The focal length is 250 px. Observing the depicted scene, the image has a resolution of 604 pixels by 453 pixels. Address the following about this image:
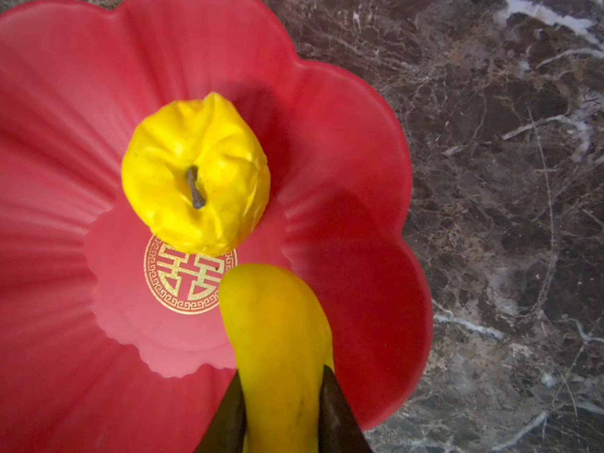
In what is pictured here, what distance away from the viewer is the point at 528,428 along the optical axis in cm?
17.6

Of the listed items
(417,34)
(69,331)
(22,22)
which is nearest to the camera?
(22,22)

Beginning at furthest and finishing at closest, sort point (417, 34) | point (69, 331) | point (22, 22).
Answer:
point (417, 34), point (69, 331), point (22, 22)

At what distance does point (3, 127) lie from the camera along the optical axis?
0.382 ft

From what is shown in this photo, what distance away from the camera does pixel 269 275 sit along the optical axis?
3.46 inches

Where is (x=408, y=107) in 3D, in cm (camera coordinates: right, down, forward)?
(6.8, -7.2, 17.3)

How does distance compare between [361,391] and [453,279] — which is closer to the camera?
[361,391]

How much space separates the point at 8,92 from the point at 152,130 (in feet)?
0.29

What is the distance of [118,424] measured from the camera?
0.14m

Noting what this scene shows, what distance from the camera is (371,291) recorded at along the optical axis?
0.427 feet

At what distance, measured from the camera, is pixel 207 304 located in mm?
153

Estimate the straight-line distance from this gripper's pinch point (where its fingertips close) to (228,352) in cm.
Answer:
7.4

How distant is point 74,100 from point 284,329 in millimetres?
160

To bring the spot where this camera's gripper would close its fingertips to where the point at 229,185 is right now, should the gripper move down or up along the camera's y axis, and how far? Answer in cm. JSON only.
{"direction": "up", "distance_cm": 6.8}

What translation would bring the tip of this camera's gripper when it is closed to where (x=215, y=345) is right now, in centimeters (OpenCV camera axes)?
(-4.5, 1.7, 6.0)

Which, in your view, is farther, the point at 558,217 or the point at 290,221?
the point at 558,217

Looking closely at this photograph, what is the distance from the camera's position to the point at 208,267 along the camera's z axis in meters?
0.15

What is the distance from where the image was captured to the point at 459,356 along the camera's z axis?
17.3 cm

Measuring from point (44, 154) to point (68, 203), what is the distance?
2.7 centimetres

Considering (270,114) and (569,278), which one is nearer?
(270,114)

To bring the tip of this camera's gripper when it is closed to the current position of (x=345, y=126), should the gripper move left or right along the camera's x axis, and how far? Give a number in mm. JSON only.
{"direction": "right", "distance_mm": 30}

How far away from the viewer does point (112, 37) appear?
0.383 feet

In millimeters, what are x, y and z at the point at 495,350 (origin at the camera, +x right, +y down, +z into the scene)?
(124, 76, 175)

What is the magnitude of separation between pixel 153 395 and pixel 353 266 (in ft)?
0.45

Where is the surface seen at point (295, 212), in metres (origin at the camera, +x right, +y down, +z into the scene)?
(-0.005, -0.008, 0.157)

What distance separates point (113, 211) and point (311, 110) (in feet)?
0.44

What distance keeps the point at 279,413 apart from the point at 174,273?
112mm
